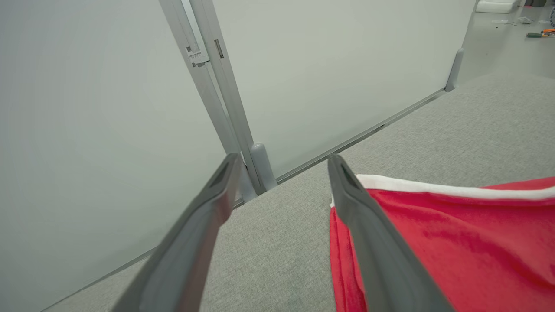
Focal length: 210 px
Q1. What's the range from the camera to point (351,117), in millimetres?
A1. 664 mm

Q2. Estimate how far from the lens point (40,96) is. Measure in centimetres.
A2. 30.9 cm

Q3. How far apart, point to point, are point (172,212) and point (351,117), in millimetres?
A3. 575 mm

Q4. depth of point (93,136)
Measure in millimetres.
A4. 371 mm

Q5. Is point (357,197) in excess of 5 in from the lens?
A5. no

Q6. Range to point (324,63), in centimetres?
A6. 51.8 cm

